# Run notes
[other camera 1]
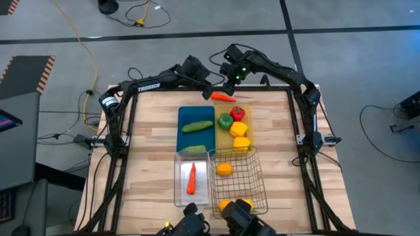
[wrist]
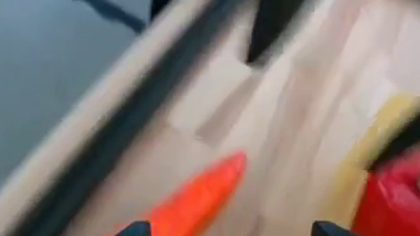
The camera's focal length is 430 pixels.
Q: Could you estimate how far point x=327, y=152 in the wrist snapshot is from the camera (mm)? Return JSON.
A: {"estimate_mm": 325}
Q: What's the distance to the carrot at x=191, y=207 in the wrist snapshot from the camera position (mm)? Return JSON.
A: {"estimate_mm": 245}
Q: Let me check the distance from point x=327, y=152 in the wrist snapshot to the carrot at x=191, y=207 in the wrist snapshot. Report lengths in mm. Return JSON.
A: {"estimate_mm": 130}
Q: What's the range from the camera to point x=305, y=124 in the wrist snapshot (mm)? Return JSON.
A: {"estimate_mm": 335}
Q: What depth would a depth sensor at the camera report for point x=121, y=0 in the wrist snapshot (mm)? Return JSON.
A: {"estimate_mm": 1620}
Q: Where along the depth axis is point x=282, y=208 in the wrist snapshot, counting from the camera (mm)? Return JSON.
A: {"estimate_mm": 287}
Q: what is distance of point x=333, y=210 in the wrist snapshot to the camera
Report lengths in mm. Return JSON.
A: {"estimate_mm": 297}
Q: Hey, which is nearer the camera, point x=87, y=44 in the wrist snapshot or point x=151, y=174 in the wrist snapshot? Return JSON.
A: {"estimate": "point x=151, y=174 in the wrist snapshot"}
